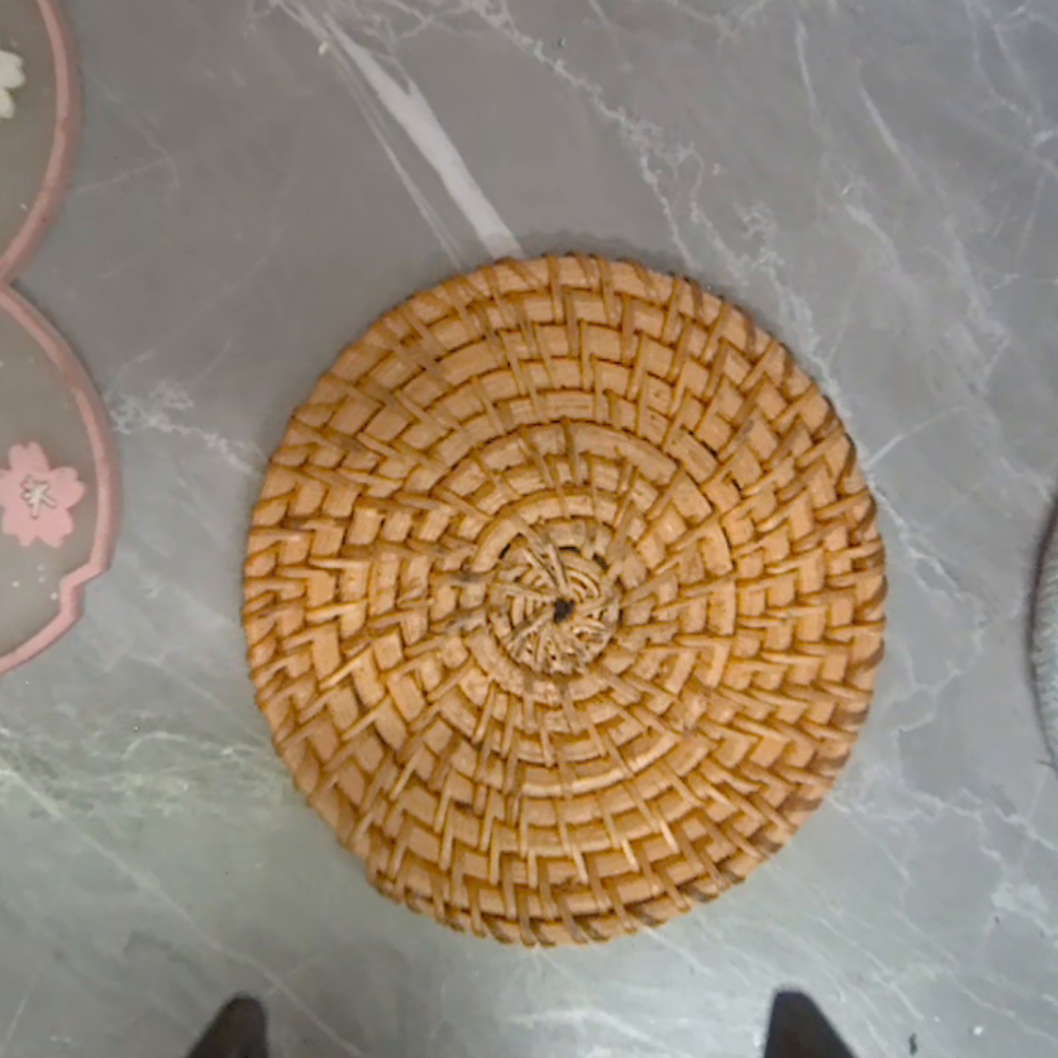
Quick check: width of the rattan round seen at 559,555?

4.2 inches

